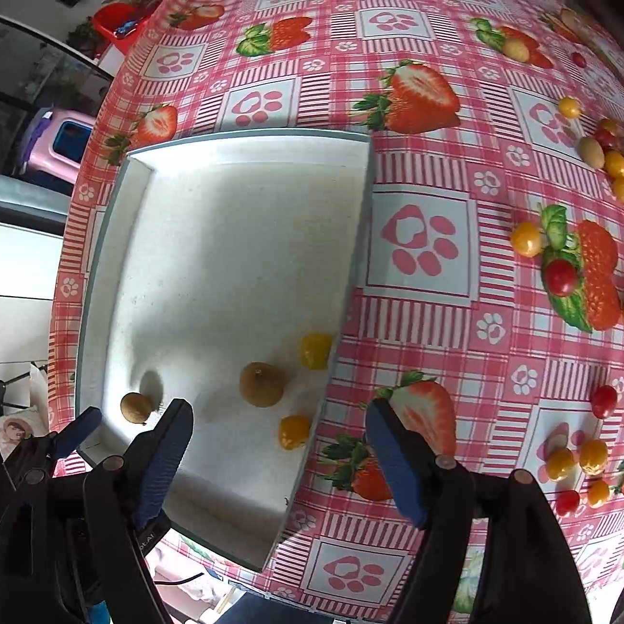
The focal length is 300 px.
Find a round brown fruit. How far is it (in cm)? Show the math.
Position in the image: (262, 382)
Edges: (239, 379), (283, 390)
Span in the image = sqrt((283 - 239)^2 + (390 - 379)^2) = 45 px
Physical span ≈ 2.7 cm
Depth = focal length * physical span / span in the image = 300 * 2.7 / 45 = 18.0 cm
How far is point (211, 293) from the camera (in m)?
0.204
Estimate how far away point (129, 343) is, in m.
0.234
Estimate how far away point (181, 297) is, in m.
0.214
